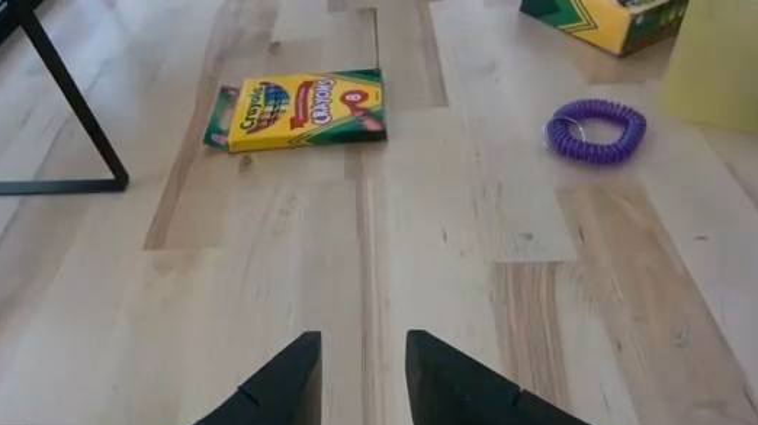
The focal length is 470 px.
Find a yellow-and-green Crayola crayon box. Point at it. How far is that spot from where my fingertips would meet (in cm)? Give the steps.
Where the fingertips would meet: at (368, 347), depth ≈ 11.0 cm
Yellow-and-green Crayola crayon box: at (299, 109), depth ≈ 30.0 cm
Ahead = object depth - fingertip depth = 30.0 - 11.0 = 19.0 cm
Right of the fingertips ≈ -2.6 cm
Down from the fingertips ≈ -11.9 cm
Distance = √(ahead² + right² + down²) = √(19.0² + (-2.6)² + (-11.9)²) = 22.6 cm
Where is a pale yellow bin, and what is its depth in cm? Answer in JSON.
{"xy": [725, 73], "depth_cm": 23.6}
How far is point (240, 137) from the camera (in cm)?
29.1
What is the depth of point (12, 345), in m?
0.224
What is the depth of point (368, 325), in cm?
20.8
